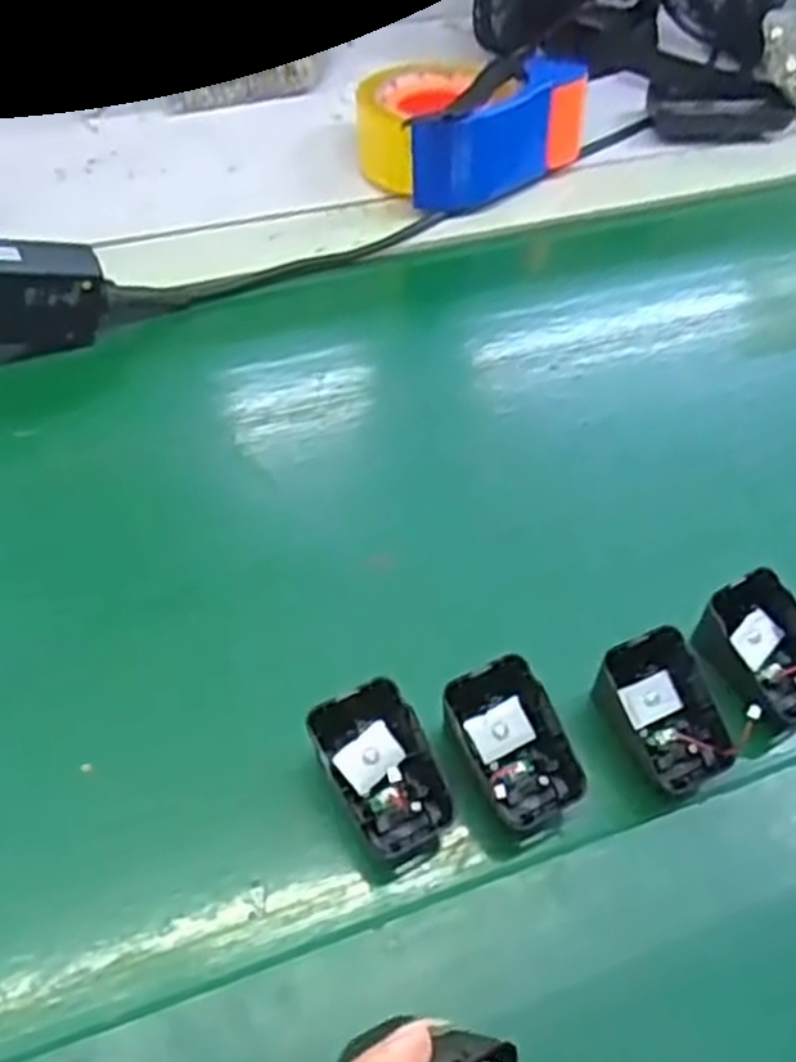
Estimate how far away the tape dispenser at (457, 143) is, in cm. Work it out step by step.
Edges: (357, 143), (584, 125)
True size ≈ 15.7 cm
Size in pixels = √((584 - 357)² + (143 - 125)²) = 228 px
Focal length ≈ 980 px
Distance from the camera = focal length × true size / size in pixels = 980 × 15.7 / 228 = 67.5 cm
